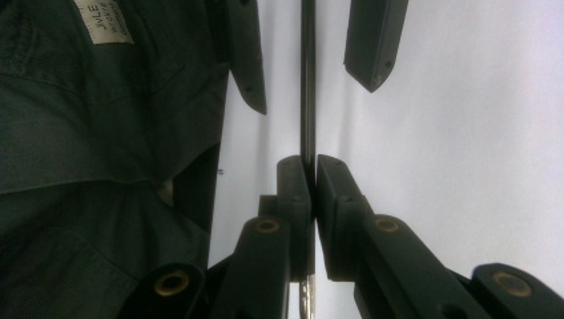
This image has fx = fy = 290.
- pixel column 482, row 136 or pixel column 75, row 154 in front: pixel column 75, row 154
- pixel column 462, row 150 or pixel column 204, row 165 in front: pixel column 462, row 150
- pixel column 424, row 84 or pixel column 37, row 174 in front: pixel column 37, row 174
- estimated 3D distance, pixel column 75, row 154 to pixel column 37, row 174: 2 cm
- viewer distance to pixel column 53, row 287: 16 cm
